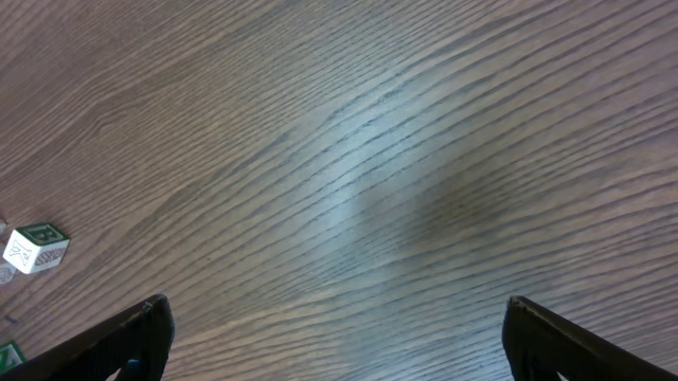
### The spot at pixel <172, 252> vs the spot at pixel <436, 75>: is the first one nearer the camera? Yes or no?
no

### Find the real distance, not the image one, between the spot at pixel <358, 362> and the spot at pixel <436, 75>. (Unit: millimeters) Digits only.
224

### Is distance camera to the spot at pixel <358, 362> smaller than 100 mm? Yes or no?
no

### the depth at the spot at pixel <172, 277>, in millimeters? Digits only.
300

